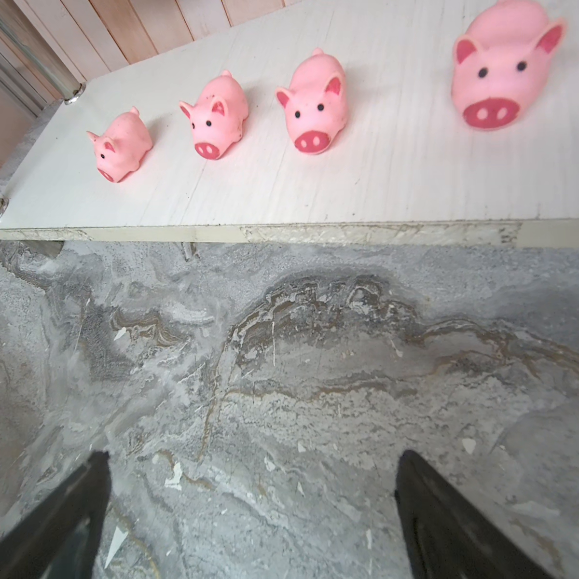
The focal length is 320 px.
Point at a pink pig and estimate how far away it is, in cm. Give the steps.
Location: (504, 49)
Endpoints: (460, 36), (542, 89)
Size in the image = √((542 - 460)² + (89 - 36)²) = 98 px
True size ≈ 3.6 cm
Depth = focal length × true size / size in the image = 320 × 3.6 / 98 = 11.8 cm
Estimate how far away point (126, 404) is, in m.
0.23
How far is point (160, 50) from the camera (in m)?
0.51
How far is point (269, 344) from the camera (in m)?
0.21
